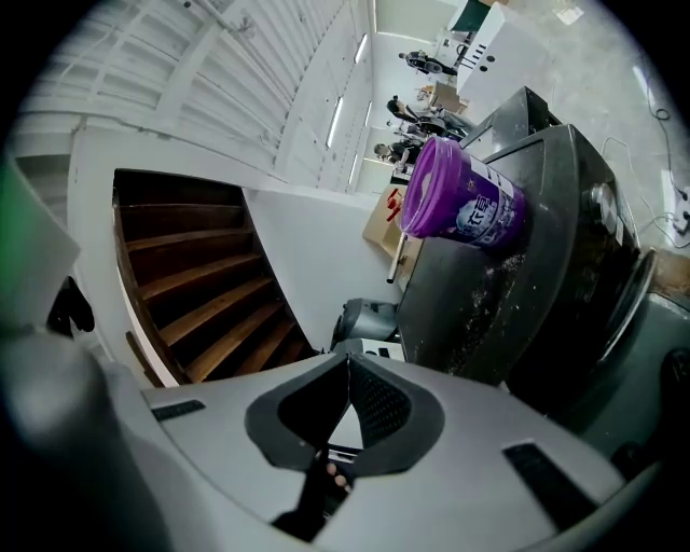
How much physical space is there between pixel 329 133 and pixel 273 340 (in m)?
3.968

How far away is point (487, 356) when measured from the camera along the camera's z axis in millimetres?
183

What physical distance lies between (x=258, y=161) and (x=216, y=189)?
814 millimetres

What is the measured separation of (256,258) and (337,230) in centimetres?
87.7

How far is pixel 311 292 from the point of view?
1741 millimetres

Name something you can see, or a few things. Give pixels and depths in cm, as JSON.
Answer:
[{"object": "tub", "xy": [465, 205], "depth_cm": 17.3}]

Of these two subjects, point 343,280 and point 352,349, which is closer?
point 352,349

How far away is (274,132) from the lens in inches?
66.63

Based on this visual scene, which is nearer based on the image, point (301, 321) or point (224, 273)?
point (224, 273)

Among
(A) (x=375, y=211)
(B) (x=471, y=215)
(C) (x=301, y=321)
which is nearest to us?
(B) (x=471, y=215)

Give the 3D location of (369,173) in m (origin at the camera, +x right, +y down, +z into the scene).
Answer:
(0.764, -3.803, 5.539)

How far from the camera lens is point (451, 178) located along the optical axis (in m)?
0.161

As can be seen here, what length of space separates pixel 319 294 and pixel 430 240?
1.390 metres

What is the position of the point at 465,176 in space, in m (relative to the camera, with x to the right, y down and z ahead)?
(0.144, -0.121, 0.159)

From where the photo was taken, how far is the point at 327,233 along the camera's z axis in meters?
1.585

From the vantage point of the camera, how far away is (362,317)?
47.16 inches

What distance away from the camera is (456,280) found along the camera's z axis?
33.3 cm

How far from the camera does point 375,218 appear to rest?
1.445 metres
